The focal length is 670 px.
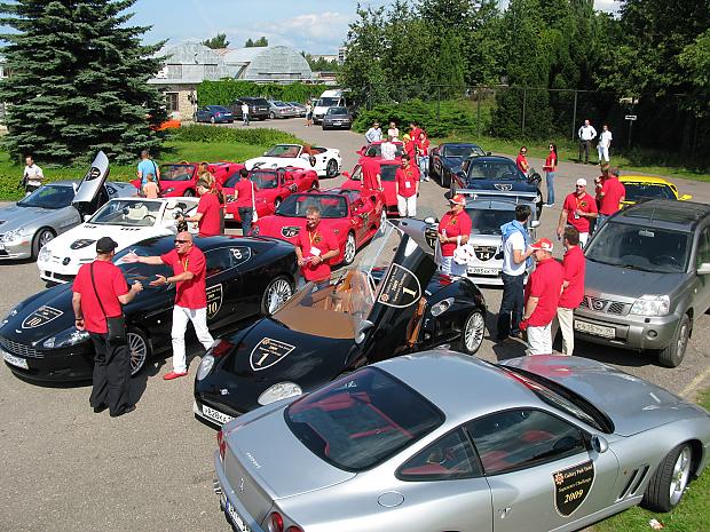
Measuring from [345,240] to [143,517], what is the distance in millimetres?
8158

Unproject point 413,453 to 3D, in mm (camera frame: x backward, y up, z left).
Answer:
(-4203, -1171, -368)

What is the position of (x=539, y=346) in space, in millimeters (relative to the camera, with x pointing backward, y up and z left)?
(-7703, -916, -2114)

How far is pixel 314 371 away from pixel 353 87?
4384 cm

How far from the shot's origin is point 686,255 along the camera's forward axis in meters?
9.09

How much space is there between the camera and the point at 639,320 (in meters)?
8.20

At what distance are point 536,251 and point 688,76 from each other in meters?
23.8

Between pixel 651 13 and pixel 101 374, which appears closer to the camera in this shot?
pixel 101 374

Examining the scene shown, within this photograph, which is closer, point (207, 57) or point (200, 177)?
point (200, 177)

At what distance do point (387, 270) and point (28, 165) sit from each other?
15.7 metres

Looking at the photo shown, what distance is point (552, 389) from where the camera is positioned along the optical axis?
5621 mm

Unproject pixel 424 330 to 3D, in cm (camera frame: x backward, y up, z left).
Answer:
(-772, -73, -79)

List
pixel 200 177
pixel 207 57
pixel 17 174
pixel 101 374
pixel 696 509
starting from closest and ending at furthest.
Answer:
pixel 696 509 → pixel 101 374 → pixel 200 177 → pixel 17 174 → pixel 207 57

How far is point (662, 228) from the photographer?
9.52 meters

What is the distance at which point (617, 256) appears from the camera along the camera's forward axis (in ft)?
31.1

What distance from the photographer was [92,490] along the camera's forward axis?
584cm

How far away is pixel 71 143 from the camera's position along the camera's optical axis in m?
26.1

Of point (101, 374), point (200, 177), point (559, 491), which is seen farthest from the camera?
point (200, 177)

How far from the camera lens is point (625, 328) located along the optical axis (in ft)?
27.0

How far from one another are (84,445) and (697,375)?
23.5 feet

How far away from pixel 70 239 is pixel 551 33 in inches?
1519

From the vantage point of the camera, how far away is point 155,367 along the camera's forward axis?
8578 mm
